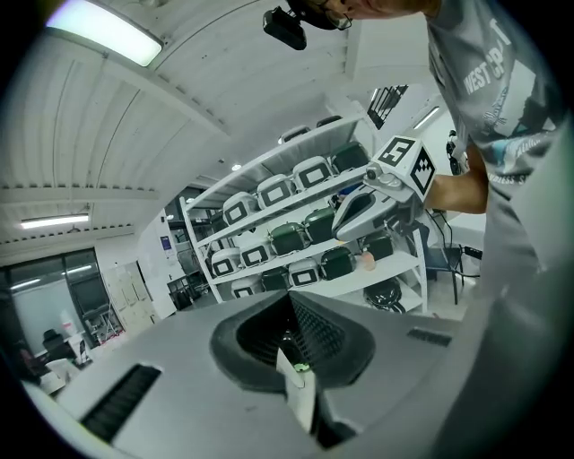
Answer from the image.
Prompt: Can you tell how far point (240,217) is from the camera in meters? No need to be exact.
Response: 1.12 m

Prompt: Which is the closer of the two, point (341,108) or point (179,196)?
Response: Point (341,108)

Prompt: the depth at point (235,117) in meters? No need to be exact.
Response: 1.44 m

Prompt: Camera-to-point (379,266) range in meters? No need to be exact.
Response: 1.04 m

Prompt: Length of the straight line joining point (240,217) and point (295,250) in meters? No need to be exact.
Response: 0.54 m

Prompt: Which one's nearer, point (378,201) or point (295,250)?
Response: Point (378,201)

